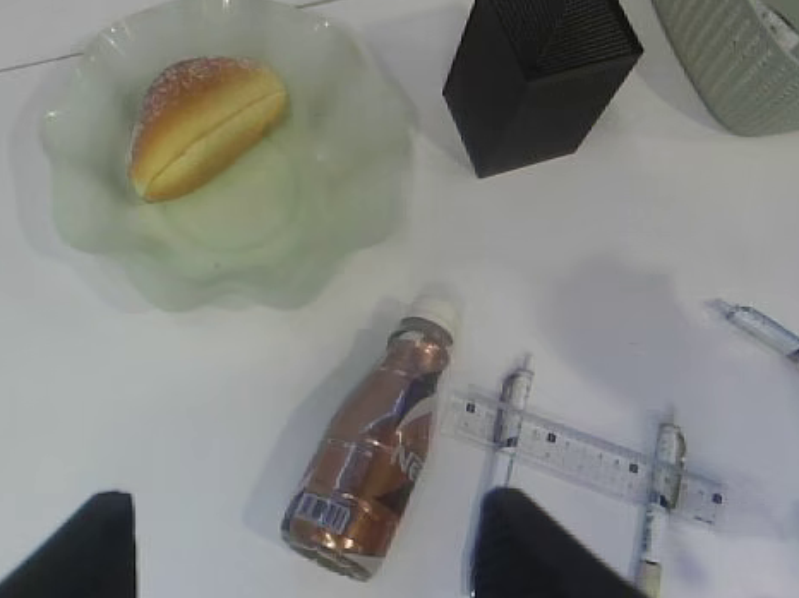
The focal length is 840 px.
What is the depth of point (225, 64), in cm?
52.1
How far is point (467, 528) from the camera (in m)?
0.491
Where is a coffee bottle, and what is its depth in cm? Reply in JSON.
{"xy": [367, 449], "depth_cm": 44.7}
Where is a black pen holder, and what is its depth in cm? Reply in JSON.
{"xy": [542, 62], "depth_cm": 47.1}
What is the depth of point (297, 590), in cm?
47.6
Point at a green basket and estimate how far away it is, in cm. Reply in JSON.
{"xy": [753, 33], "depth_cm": 51.2}
